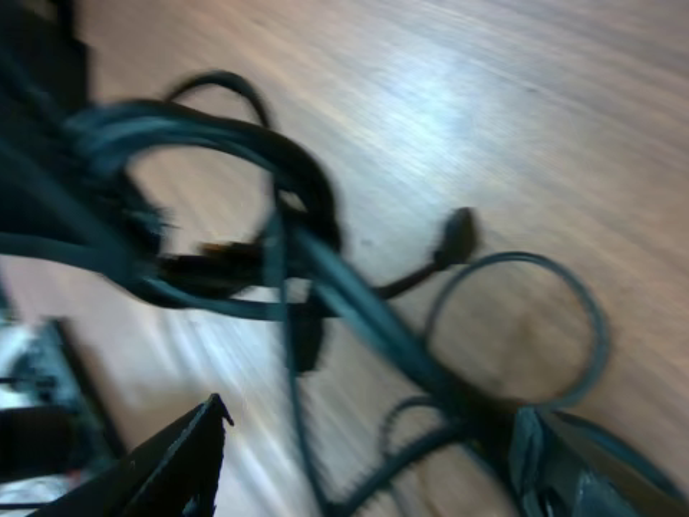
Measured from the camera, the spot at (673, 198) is 26.1 centimetres away.
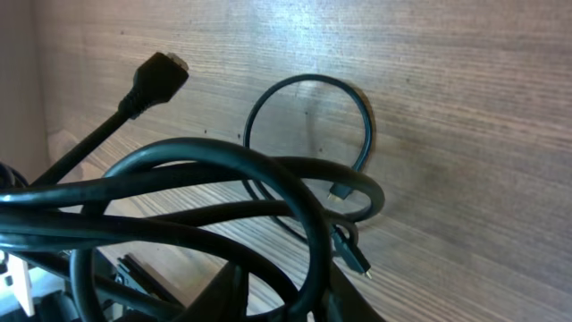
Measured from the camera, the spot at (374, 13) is 21.8 centimetres away.
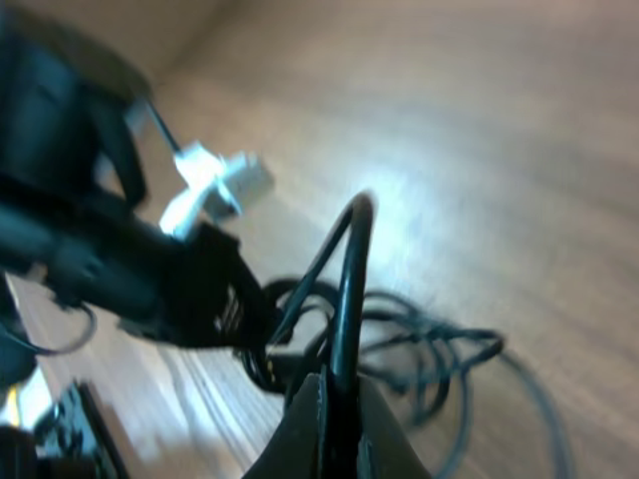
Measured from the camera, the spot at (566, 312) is 33.8 centimetres away.
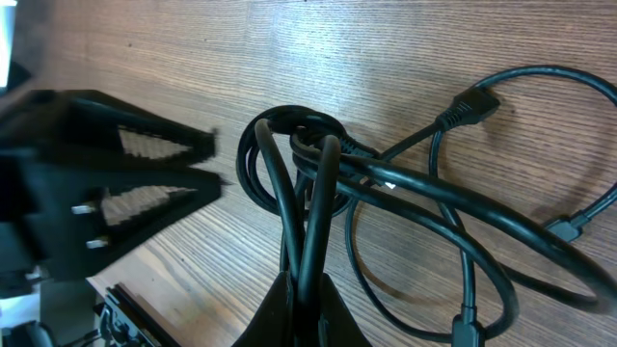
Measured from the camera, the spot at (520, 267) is 20.0 centimetres away.
